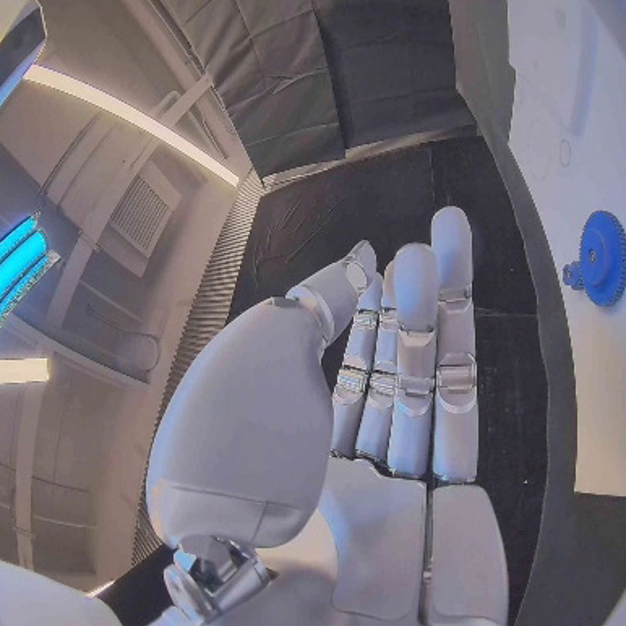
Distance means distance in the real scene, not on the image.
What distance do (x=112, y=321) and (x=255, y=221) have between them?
131.3cm

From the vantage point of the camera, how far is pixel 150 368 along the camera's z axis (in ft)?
4.339

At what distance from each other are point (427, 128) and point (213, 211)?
177.5cm

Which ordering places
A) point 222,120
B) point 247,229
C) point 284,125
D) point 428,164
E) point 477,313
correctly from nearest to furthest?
1. point 477,313
2. point 428,164
3. point 284,125
4. point 247,229
5. point 222,120

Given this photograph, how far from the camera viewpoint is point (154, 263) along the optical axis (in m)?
1.665

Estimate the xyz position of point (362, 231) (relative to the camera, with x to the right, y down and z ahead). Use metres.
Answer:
(0.223, -0.298, 0.963)

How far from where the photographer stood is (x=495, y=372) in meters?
0.576

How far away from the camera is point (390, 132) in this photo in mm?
1075

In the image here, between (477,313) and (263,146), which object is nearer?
(477,313)

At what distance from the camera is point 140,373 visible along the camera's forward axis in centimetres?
132.2

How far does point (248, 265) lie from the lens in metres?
1.240

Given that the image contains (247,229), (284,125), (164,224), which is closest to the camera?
(284,125)

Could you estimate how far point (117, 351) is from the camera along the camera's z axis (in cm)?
131.2

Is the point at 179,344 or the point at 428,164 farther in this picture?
the point at 179,344

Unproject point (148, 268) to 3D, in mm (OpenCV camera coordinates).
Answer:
(-1449, -336, 1618)

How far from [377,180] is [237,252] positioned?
2.953ft

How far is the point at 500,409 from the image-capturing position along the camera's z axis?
53.1 centimetres

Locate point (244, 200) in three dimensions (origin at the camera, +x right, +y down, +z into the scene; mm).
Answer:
(-546, -728, 1637)

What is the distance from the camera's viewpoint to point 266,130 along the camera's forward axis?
3.933 feet

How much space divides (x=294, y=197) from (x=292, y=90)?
51.6 centimetres

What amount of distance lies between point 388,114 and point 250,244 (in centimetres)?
101.2

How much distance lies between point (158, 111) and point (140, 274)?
1256 millimetres
